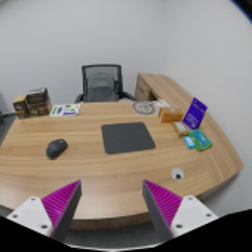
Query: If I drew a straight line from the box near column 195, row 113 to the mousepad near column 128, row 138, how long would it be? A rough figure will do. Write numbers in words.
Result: Forty-eight centimetres
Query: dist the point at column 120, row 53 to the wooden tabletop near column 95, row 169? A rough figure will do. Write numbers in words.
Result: One hundred seventy centimetres
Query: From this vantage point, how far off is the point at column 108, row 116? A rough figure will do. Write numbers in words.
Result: Seventy-nine centimetres
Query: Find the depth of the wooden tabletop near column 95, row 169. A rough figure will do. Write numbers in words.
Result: Fifty centimetres
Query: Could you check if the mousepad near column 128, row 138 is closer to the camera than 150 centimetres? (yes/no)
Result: Yes
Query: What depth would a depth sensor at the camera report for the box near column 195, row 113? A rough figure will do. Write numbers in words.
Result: Seventy-seven centimetres
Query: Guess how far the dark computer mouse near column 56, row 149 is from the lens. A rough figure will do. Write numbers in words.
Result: Fifty-one centimetres
